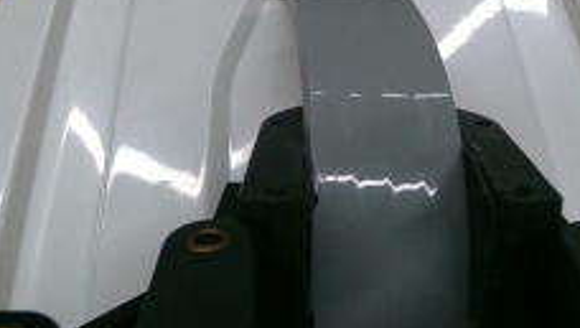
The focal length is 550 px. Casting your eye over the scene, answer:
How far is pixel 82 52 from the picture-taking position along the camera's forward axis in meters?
0.15

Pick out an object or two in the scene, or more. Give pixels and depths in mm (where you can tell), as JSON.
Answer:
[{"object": "grey arched handle", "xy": [370, 77]}, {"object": "lid", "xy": [82, 115], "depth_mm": 135}]

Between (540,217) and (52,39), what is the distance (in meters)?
0.12

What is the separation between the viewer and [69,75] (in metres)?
0.14

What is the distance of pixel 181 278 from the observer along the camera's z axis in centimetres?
6.5

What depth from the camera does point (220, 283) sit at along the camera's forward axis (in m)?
0.06

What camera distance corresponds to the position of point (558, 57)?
0.13m

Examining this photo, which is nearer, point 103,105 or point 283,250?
point 283,250

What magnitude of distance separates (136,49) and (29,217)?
5.0 centimetres

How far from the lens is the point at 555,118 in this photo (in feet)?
0.40

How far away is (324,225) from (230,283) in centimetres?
2.1

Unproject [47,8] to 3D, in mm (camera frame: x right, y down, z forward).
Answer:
(-62, -40, 143)

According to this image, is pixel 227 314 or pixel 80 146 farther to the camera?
pixel 80 146

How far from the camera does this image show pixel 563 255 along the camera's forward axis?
0.07m

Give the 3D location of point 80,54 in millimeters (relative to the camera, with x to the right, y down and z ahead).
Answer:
(-54, -29, 146)

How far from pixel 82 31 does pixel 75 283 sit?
0.232ft

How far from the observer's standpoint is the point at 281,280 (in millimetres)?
78

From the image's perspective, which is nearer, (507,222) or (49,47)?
(507,222)
